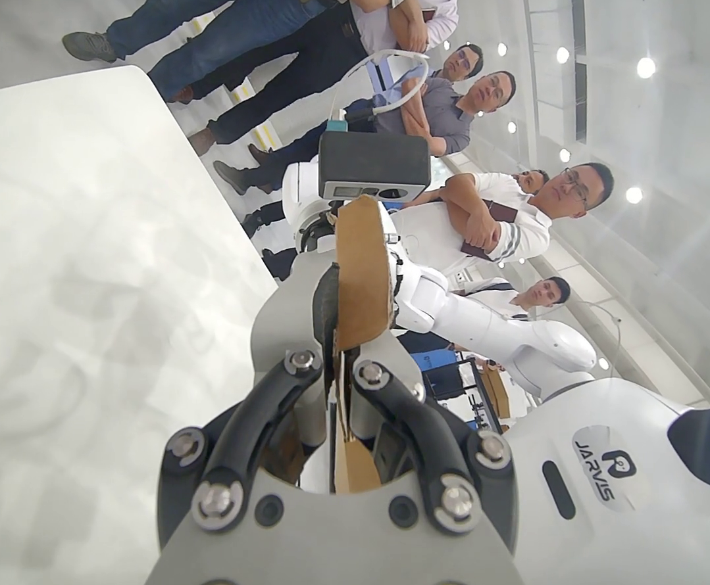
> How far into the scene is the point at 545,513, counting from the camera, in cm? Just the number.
39.4
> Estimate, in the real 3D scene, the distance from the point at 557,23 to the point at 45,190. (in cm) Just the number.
490.2
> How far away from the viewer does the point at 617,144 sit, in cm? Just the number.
327.3
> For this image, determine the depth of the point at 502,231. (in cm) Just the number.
107.8
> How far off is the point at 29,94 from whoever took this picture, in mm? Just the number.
272
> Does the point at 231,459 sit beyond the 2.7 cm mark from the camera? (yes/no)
yes
